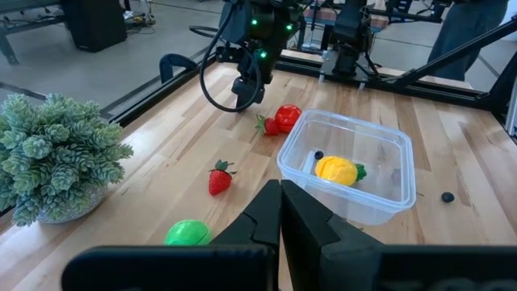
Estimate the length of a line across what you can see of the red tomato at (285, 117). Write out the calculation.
True size ≈ 5.1 cm
Endpoints: (279, 128), (293, 105)
Apparent size = √((293 - 279)² + (128 - 105)²) = 27 px
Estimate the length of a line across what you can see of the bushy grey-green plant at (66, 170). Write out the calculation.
True size ≈ 12.2 cm
Endpoints: (66, 98), (66, 210)
Apparent size = 210 - 98 = 112 px
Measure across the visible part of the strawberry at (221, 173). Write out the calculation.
True size ≈ 5.3 cm
Endpoints: (211, 194), (227, 162)
Apparent size = √((227 - 211)² + (194 - 162)²) = 36 px
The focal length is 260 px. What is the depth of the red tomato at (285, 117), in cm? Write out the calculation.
Distance from the camera = focal length × true size / apparent size = 260 × 5.1 / 27 = 49.1 cm
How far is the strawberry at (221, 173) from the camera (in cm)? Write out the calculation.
Distance from the camera = focal length × true size / apparent size = 260 × 5.3 / 36 = 38.3 cm
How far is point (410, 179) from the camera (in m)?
0.317
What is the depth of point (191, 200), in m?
0.358
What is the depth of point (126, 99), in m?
2.273
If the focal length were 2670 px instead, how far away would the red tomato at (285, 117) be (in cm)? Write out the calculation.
Distance from the camera = focal length × true size / apparent size = 2670 × 5.1 / 27 = 504.3 cm
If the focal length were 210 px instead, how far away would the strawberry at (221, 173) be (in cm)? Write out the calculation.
Distance from the camera = focal length × true size / apparent size = 210 × 5.3 / 36 = 30.9 cm
